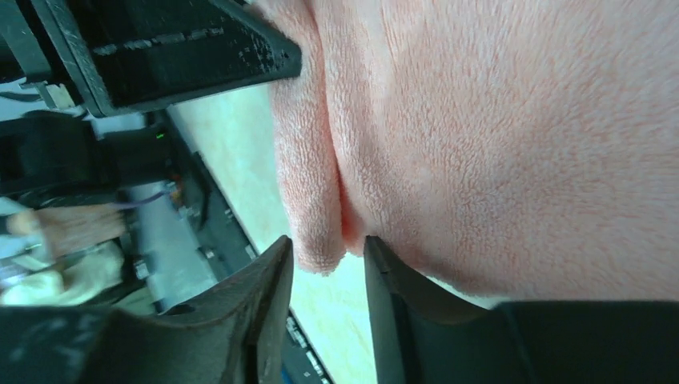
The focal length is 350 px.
(1) How much more remote from the camera is the spot at pixel (x=253, y=183) than the spot at pixel (x=396, y=187)? Reply in plain English.
Solution: Just about 5.5 in.
(2) What's the z-distance of the spot at pixel (x=449, y=310) from the camera? Reply in plain English.
Solution: Looks like 2.8 in.
(3) For the spot at pixel (x=333, y=230) and the spot at pixel (x=560, y=172), whose distance to the camera is larger? Reply in plain English.
Solution: Looks like the spot at pixel (x=333, y=230).
(4) What's the z-distance of the spot at pixel (x=487, y=194) from the camera? Reply in plain English.
Solution: 4.1 in or so.
(5) How far does the camera sit from the spot at pixel (x=399, y=366)? Reply in plain English.
Solution: Roughly 2.9 in from the viewpoint.
(6) If you measured straight from the spot at pixel (x=396, y=187) to the spot at pixel (x=333, y=230) with a ruler, what would you get? Reply in plain English.
Solution: My estimate is 1.5 in.
